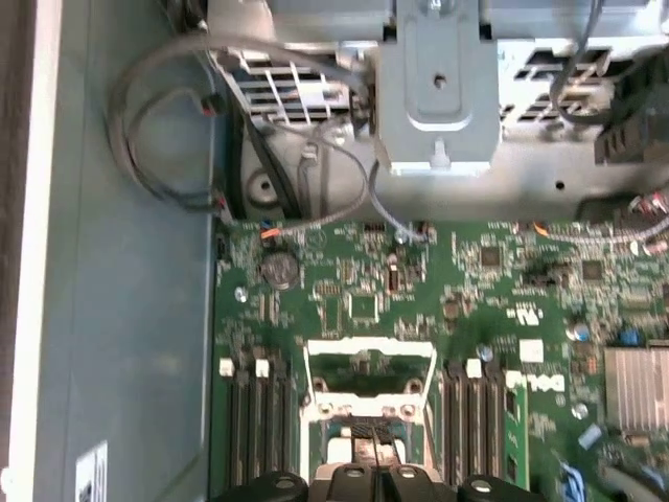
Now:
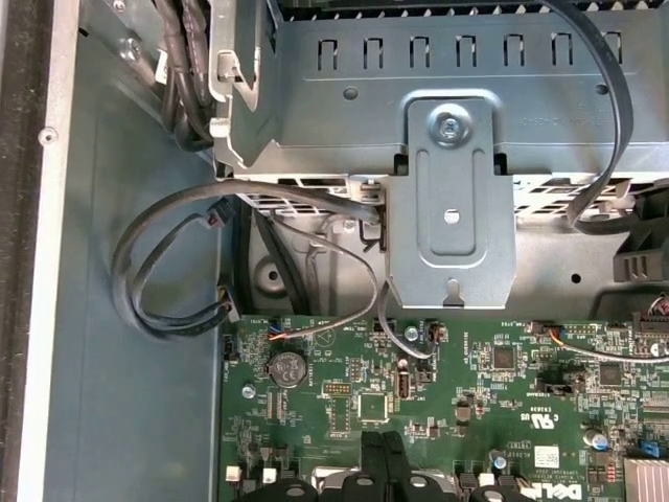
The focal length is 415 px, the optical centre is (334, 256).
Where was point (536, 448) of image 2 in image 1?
[521, 342]
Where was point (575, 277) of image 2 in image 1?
[559, 184]
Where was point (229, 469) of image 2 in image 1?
[222, 362]
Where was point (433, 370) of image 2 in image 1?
[422, 270]
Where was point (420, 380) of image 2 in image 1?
[410, 278]
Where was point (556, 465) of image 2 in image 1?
[540, 359]
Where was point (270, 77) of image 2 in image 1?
out of view
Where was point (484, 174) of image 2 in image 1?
[469, 41]
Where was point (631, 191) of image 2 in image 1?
[611, 75]
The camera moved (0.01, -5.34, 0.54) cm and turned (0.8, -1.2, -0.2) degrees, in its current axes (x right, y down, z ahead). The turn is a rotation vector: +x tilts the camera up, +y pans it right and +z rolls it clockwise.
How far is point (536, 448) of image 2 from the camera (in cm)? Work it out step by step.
Match in image 1: (521, 342)
Lens distortion: small
Corrected for the turn = (521, 342) rotated by (-0.8, 1.2, 0.2) degrees = (532, 350)
Parallax in y = 350 − 448 = -98 px
Pixels from centre = 350 − 256 = 94 px
Depth = (focal length × move down − pixels from centre × move ahead) / parallax = (415 × (-5.34) − 94 × 0.54) / (-98) = (-2216.1 − 50.76) / (-98) = -2266.86 / (-98) = 23.1 cm
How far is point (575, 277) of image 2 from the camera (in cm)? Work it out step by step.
Match in image 1: (559, 184)
Lens distortion: small
Corrected for the turn = (559, 184) rotated by (-0.8, 1.2, 0.2) degrees = (570, 190)
Parallax in y = 190 − 277 = -87 px
Pixels from centre = 190 − 256 = -66 px
Depth = (focal length × move down − pixels from centre × move ahead) / parallax = (415 × (-5.34) − (-66) × 0.54) / (-87) = (-2216.1 − (-35.64)) / (-87) = -2180.46 / (-87) = 25.1 cm
